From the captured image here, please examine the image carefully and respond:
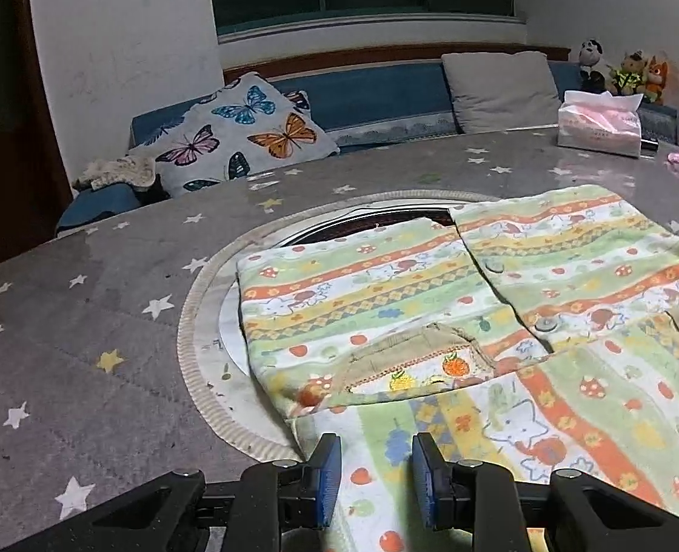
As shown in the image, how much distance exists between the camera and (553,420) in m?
0.154

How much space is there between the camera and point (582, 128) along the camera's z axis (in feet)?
1.734

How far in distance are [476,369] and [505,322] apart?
1.67 inches

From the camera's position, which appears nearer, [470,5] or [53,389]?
[53,389]

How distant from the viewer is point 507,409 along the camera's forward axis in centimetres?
16.2

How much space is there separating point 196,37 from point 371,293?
185.6 centimetres

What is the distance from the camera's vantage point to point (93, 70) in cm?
156.6

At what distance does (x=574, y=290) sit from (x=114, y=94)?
1.954 metres

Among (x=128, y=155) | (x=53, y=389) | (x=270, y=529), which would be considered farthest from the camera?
(x=128, y=155)

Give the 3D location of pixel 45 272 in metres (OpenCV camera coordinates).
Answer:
(-0.321, -0.014, 0.417)

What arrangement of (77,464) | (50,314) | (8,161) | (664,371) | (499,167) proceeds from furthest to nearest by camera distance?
(8,161) > (499,167) > (50,314) > (77,464) > (664,371)

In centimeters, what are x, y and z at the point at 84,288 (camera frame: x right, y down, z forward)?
(-23.0, 0.4, 36.0)

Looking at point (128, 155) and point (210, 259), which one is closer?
point (210, 259)

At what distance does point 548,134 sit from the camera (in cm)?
62.7

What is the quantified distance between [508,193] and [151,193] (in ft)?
4.330

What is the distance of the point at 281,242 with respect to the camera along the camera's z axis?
370 millimetres

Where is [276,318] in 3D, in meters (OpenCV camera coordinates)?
(-0.038, 0.025, 0.270)

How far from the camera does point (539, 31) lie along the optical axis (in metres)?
2.503

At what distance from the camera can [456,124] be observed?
1.976 m

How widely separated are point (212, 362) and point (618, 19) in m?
2.726

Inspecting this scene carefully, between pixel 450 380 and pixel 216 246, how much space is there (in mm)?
251

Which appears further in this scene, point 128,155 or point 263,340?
point 128,155

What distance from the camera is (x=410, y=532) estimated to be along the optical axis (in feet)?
0.405
